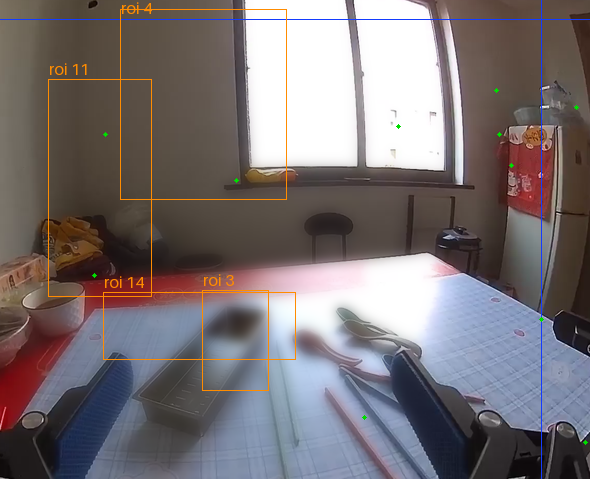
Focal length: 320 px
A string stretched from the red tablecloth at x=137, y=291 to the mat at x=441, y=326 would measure 0.71 metres.
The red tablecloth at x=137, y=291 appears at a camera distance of 0.73 metres.
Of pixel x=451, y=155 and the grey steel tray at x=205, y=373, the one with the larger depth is pixel x=451, y=155.
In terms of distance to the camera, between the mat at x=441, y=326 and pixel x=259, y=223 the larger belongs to pixel x=259, y=223.
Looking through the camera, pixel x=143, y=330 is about 0.54 metres away.
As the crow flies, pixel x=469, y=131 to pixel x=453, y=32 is 0.71 metres.
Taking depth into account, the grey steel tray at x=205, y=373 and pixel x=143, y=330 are 0.20 metres apart.
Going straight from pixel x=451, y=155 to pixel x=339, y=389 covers 2.00 metres.
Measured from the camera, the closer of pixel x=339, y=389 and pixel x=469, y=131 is pixel x=339, y=389.
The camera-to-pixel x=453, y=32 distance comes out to 1.63 metres.
